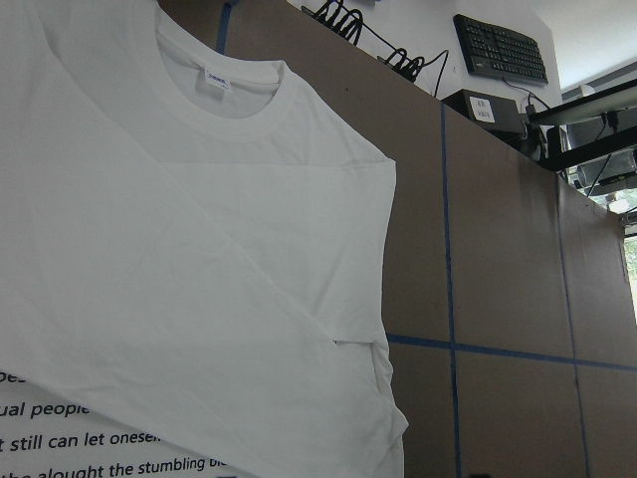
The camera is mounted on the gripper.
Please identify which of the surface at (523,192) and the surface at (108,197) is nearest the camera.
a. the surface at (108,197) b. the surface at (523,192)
a
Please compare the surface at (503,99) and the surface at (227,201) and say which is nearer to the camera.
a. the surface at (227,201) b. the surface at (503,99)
a
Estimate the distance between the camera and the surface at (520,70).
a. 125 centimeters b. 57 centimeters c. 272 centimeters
a
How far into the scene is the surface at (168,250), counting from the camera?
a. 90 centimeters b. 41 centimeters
b
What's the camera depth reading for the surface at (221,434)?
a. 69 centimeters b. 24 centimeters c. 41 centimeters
c
